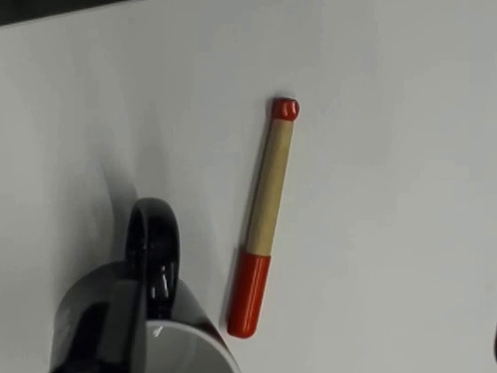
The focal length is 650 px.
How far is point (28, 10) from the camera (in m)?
1.122
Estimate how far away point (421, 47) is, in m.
0.379
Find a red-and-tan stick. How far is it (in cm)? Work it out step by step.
Location: (252, 271)
Edges: (239, 336), (285, 98)
Span in pixels = √((285 - 239)² + (336 - 98)²) = 242 px
Physical span ≈ 13.8 cm
Distance = focal length × physical span / span in pixels = 650 × 13.8 / 242 = 37.1 cm
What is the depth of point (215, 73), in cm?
36.2
